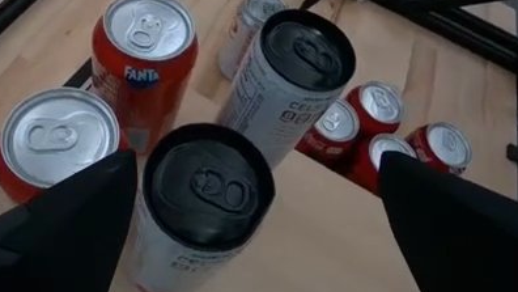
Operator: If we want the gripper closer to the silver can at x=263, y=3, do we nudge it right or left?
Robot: Right
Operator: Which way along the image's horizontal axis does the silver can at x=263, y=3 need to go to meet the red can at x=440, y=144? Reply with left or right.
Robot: Right
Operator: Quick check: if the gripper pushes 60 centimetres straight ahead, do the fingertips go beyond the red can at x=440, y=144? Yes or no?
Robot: Yes
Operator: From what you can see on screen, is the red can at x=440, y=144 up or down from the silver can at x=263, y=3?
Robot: Down
